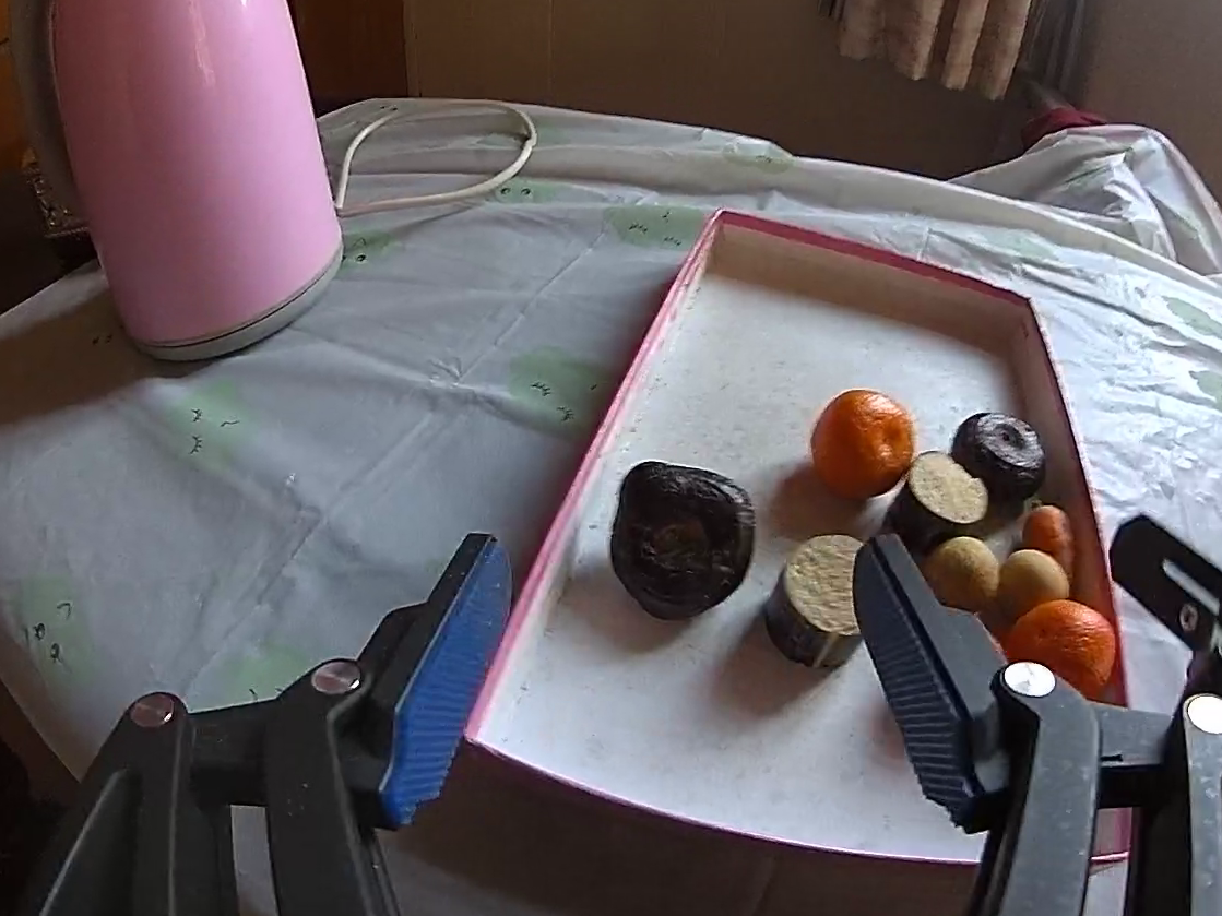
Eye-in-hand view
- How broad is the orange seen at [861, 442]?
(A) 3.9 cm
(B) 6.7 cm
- (A)
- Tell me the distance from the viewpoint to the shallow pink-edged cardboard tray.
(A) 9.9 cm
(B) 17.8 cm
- (B)
